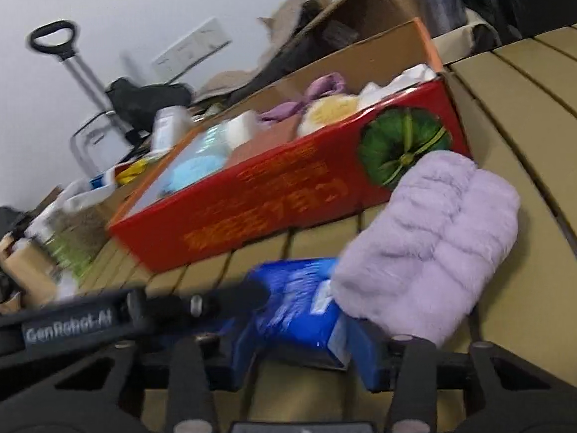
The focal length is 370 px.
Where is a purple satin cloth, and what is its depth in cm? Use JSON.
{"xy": [331, 84], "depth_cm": 38.5}
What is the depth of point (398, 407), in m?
0.06
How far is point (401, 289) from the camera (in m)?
0.13
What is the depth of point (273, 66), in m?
0.48
